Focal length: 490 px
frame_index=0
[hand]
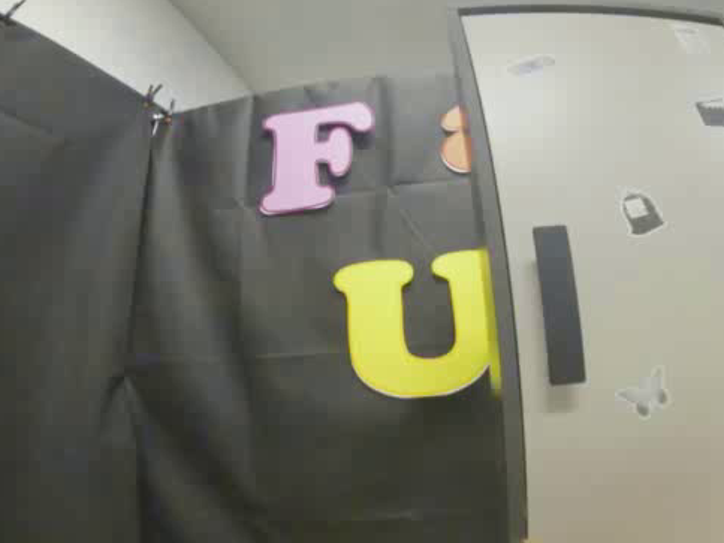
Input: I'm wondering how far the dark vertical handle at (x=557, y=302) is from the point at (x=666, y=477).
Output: Close to 8.3 inches.
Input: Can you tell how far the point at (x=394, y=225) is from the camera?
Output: Depth: 44.4 inches.
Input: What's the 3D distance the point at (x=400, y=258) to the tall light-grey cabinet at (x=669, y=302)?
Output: Best guess: 29.5 inches.
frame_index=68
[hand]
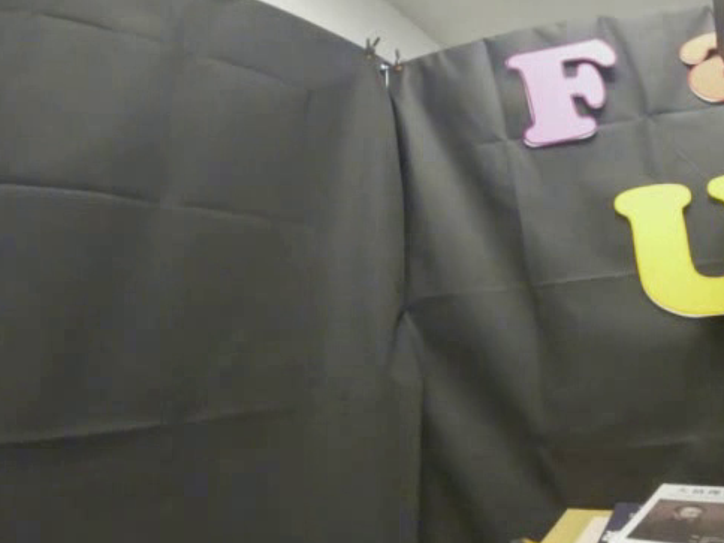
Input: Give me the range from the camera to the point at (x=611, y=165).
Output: 39.9 inches or so.
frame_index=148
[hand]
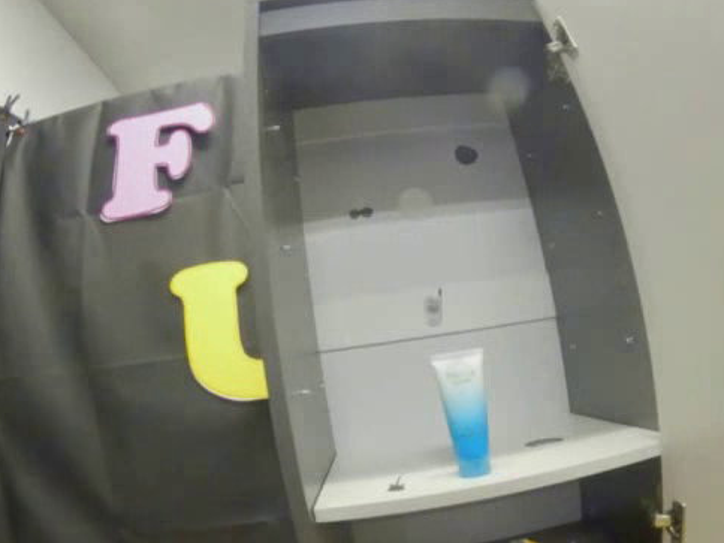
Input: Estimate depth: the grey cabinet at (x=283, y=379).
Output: About 15.9 inches.
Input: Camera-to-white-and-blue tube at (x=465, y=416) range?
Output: Roughly 17.4 inches.
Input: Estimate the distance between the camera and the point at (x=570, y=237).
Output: Roughly 24.2 inches from the viewpoint.
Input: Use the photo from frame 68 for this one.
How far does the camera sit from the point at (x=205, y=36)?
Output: 35.3 inches.
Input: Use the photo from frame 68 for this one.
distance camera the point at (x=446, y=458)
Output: About 43.4 inches.
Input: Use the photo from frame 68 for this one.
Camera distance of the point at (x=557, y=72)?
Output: The camera is 44.4 inches from the point at (x=557, y=72).
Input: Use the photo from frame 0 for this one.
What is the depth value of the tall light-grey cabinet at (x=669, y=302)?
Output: Depth: 14.6 inches.
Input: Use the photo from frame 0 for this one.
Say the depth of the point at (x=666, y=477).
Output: Its depth is about 12.8 inches.
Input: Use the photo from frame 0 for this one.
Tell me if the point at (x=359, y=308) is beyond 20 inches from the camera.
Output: Yes.
